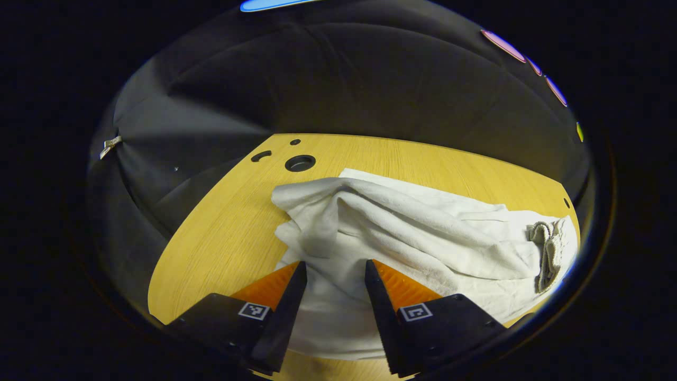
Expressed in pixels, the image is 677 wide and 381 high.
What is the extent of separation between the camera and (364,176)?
0.238 meters

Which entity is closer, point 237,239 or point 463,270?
point 463,270

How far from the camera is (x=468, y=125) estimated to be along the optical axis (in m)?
0.233

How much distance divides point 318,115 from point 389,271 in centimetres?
31.5

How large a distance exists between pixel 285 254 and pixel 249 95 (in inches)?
13.08

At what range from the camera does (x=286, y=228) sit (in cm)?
17.4

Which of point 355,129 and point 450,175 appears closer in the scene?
point 450,175

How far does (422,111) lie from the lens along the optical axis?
0.802ft

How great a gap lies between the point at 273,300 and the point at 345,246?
0.091m

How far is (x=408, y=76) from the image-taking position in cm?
18.8

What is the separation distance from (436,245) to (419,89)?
0.261m

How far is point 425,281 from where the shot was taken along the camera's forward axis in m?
0.117

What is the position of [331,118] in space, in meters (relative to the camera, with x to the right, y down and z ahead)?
(-0.015, -0.168, 0.303)

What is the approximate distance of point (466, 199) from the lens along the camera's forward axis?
190mm

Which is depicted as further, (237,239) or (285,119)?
(285,119)

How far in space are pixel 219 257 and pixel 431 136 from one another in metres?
0.419

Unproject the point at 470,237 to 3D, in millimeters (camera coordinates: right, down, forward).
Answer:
(121, 45, 117)

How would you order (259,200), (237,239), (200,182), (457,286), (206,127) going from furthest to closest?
(200,182) → (206,127) → (259,200) → (237,239) → (457,286)

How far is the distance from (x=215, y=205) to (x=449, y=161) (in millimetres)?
423

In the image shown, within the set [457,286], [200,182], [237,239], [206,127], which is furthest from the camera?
[200,182]

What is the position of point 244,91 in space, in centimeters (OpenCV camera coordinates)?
(-18.8, -23.1, 23.7)

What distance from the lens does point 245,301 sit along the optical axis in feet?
0.211

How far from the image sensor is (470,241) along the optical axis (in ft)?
0.385
